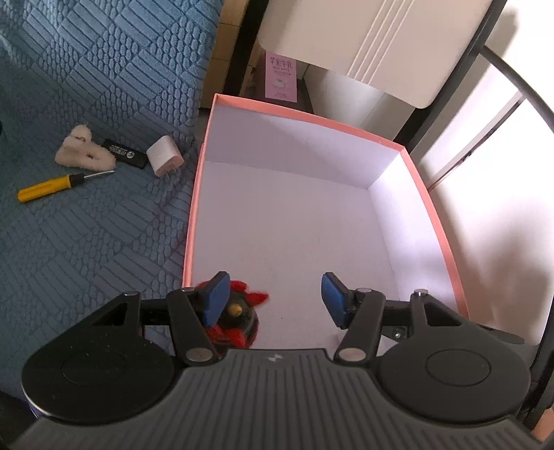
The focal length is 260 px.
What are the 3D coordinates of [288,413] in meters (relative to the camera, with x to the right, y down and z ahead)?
(0.003, 0.039, 0.043)

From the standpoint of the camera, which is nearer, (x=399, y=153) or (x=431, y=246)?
(x=431, y=246)

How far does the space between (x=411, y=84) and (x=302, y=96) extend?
98.4cm

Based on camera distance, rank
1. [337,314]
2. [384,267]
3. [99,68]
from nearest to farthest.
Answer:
[337,314], [99,68], [384,267]

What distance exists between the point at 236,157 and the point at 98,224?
21.6 cm

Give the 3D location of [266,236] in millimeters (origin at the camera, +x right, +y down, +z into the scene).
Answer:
(-12, 17, 342)

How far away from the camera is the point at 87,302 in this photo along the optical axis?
8.67 inches

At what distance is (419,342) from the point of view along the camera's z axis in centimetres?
6.1

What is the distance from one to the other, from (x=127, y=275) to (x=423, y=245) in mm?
381

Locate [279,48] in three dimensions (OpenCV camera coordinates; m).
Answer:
(0.005, -0.209, 0.261)

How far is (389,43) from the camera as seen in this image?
10.17 inches

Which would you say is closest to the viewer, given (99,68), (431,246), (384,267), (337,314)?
(337,314)

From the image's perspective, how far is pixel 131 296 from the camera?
0.089m

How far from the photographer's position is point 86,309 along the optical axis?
215mm

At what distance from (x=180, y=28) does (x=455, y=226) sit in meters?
0.521

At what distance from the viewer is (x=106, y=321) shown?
0.245 ft

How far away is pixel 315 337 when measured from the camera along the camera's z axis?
291 mm

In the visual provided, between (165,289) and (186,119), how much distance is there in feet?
0.732

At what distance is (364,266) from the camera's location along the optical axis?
0.371 metres

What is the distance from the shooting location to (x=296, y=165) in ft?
1.315

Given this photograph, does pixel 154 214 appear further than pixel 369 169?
No

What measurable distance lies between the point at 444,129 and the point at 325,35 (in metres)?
0.312

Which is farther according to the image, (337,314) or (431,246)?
(431,246)
